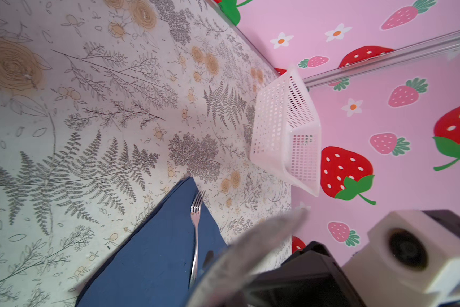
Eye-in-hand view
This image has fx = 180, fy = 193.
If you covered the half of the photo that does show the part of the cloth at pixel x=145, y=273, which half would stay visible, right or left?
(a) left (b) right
b

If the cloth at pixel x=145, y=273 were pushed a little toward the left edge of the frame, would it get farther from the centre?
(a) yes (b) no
a

